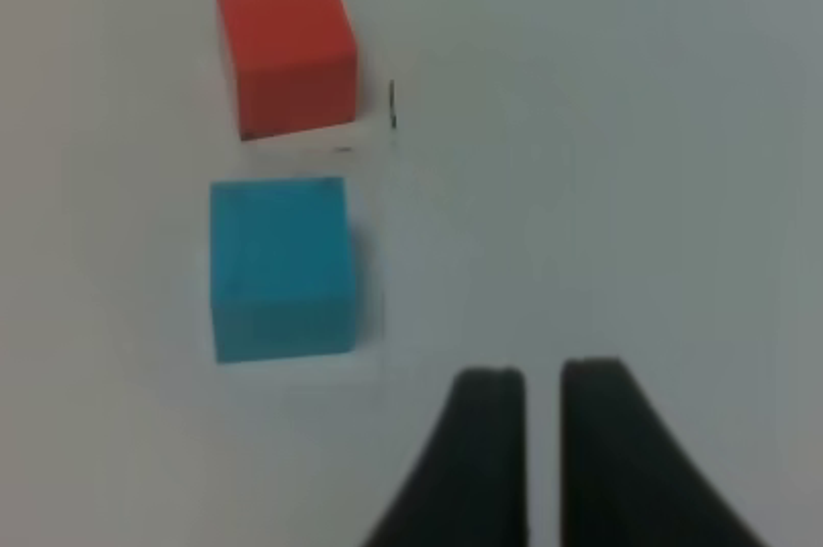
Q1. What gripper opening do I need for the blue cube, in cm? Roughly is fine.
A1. 4 cm.

